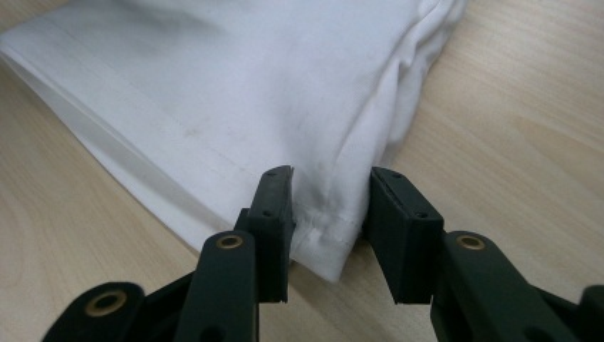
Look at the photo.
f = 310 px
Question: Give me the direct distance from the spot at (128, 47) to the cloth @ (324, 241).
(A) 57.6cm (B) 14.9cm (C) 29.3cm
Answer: B

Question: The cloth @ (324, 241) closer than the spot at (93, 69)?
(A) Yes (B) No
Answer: A

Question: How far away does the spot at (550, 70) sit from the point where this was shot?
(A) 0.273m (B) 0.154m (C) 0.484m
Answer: B

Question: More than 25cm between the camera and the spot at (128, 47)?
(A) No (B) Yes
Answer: A

